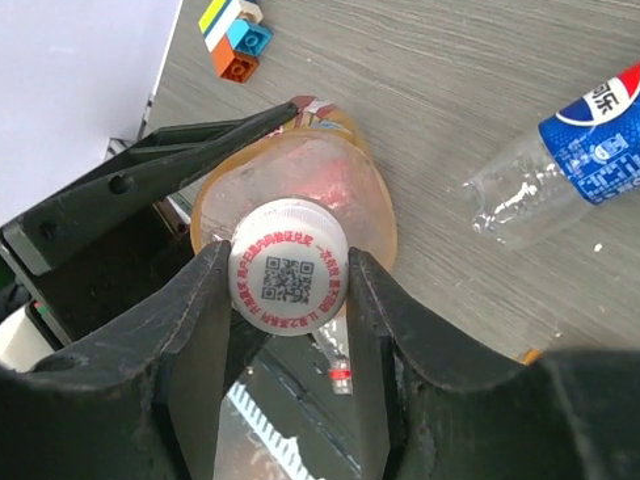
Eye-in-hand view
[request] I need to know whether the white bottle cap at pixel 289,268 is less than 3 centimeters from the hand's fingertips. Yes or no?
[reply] yes
